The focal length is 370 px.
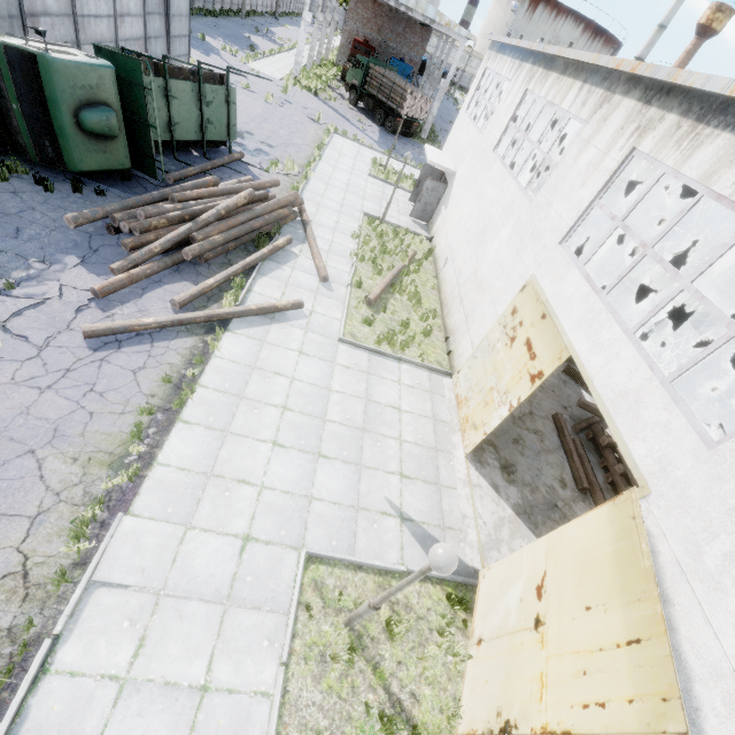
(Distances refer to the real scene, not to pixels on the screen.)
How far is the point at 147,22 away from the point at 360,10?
126 ft

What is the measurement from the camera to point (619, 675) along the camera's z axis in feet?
12.5

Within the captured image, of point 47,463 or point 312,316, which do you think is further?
point 312,316

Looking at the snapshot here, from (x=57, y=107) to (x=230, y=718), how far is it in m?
14.5

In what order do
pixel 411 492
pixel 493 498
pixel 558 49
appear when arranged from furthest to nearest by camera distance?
1. pixel 558 49
2. pixel 493 498
3. pixel 411 492

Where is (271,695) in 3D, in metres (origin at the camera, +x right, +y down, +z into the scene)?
(-1.37, 4.69, 5.26)

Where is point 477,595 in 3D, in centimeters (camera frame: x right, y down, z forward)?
(213, 442, 712)

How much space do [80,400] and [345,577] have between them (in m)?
6.08

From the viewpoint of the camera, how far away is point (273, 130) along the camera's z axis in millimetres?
22094

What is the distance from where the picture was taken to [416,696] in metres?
5.84

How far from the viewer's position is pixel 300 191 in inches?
673

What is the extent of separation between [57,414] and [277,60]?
44.2m

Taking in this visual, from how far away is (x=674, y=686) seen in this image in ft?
10.9

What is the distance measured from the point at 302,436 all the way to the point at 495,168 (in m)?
11.9

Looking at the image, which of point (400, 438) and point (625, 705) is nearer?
point (625, 705)

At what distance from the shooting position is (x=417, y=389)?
10805mm

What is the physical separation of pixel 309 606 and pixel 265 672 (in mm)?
988

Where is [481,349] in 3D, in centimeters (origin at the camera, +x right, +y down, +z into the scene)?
(321, -50, 1032)

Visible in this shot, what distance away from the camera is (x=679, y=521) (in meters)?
4.46

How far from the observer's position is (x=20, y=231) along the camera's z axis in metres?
9.53

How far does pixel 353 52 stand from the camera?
44.9 meters

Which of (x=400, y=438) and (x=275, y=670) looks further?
(x=400, y=438)

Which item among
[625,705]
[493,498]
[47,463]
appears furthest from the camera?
[493,498]
